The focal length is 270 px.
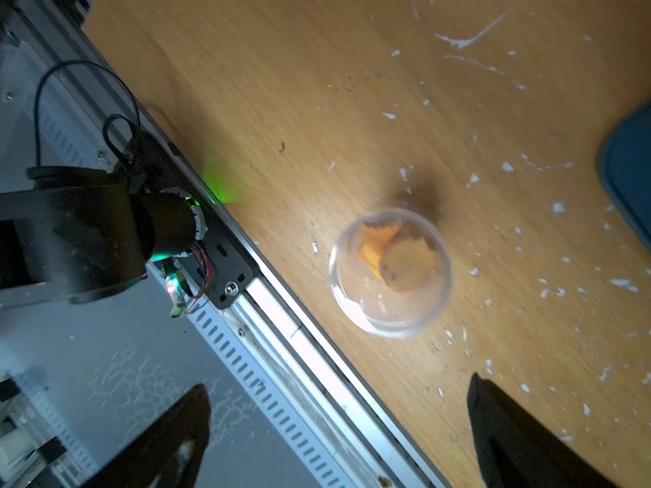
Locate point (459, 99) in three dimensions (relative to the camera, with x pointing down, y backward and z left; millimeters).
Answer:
(-109, -216, -109)

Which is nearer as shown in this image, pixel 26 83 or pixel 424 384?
pixel 424 384

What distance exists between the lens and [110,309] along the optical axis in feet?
1.234

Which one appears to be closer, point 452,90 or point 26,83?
point 452,90

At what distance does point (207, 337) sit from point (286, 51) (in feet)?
0.995

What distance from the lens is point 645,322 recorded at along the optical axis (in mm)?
205

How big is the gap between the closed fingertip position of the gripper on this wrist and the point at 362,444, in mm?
263

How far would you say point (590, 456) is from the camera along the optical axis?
0.774 feet

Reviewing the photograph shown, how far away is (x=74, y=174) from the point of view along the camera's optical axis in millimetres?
186

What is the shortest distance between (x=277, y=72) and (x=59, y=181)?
184 millimetres

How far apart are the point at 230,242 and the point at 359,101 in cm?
18.3

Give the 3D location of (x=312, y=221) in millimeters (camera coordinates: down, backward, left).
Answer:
(-21, -274, 12)

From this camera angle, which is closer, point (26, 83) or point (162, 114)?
point (162, 114)

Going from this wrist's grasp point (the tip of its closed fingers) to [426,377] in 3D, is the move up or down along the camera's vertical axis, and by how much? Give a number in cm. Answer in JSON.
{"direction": "down", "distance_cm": 7.4}

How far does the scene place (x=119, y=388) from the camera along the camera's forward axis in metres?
0.400

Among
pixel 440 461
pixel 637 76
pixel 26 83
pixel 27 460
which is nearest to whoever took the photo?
pixel 637 76

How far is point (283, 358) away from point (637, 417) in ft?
1.060

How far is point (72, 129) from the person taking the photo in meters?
0.334

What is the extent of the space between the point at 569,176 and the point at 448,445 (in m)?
0.260

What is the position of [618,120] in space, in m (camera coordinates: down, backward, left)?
(-0.084, -0.187, -0.212)

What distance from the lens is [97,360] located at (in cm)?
40.3

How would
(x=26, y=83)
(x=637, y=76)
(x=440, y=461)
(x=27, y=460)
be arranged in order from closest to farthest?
(x=637, y=76), (x=440, y=461), (x=26, y=83), (x=27, y=460)

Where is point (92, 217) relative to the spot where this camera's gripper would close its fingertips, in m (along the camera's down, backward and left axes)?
(-0.065, -0.084, 0.152)

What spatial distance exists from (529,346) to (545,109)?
18.4cm

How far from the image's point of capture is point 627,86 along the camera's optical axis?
7.18 inches

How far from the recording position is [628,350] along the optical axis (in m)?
0.212

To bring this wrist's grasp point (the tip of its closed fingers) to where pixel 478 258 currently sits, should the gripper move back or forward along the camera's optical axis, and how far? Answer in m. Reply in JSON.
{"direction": "forward", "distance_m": 0.139}
